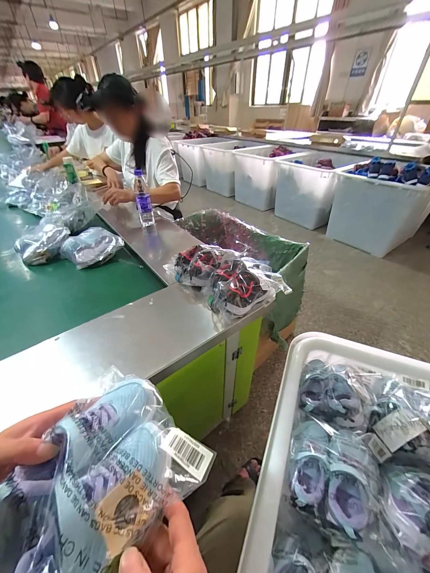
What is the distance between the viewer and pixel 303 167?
2265 mm

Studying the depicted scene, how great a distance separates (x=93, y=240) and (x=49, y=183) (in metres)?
0.91

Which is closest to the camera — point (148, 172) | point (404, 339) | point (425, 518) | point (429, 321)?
point (425, 518)

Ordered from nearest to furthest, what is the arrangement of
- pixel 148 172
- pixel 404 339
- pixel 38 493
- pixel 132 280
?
1. pixel 38 493
2. pixel 132 280
3. pixel 148 172
4. pixel 404 339

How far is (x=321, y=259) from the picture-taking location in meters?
2.13

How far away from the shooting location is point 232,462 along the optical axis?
917 millimetres

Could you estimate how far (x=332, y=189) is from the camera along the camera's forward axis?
2189mm

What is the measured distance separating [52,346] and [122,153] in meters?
1.16

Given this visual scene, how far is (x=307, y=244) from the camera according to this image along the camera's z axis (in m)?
1.05

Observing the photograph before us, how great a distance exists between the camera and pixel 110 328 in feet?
1.88

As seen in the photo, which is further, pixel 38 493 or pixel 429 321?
pixel 429 321

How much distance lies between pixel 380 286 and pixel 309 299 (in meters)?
0.67

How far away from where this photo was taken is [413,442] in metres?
0.42

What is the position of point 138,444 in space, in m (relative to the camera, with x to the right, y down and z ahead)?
(-0.085, 0.176, 0.249)

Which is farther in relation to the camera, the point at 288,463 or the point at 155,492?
the point at 288,463

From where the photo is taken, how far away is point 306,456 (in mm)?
410

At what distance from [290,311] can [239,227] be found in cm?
55.7

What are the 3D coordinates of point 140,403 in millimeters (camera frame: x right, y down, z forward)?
(-94, 148, 282)

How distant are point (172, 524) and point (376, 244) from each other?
96.51 inches

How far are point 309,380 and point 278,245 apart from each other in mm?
756

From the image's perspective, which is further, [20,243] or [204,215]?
[204,215]

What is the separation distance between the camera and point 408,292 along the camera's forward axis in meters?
1.77

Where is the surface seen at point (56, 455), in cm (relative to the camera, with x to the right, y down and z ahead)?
(-17.3, 18.4, 24.4)
